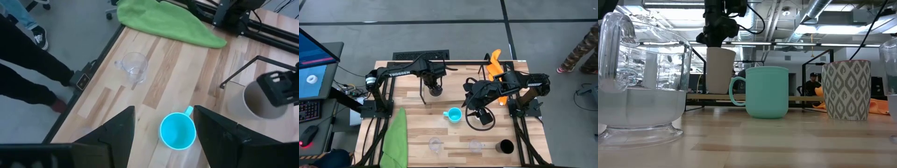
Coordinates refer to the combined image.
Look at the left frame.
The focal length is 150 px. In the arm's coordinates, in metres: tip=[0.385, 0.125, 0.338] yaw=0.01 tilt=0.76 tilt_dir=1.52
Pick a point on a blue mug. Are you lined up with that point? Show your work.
Blue mug: pixel (177, 130)
Going straight down, the gripper lands at: (146, 138)
Offset right in the image ~ 0.087 m
Offset up in the image ~ 0.020 m
Image right, in the arm's axes = (cos(yaw), sin(yaw)) = (cos(0.01), sin(0.01)) = (1.000, 0.010)
Image up, in the arm's axes = (-sin(yaw), cos(yaw)) = (-0.010, 1.000)
Move = offset right * image right + offset up * image up = 0.087 * (1.000, 0.010) + 0.020 * (-0.010, 1.000) = (0.087, 0.021) m
Goal = tip + move = (0.385, 0.125) + (0.087, 0.021) = (0.472, 0.146) m
Length of the move = sqrt(0.087**2 + 0.021**2) = 0.089 m
Lined up (within 0.02 m)? 0.089 >= 0.02, so no
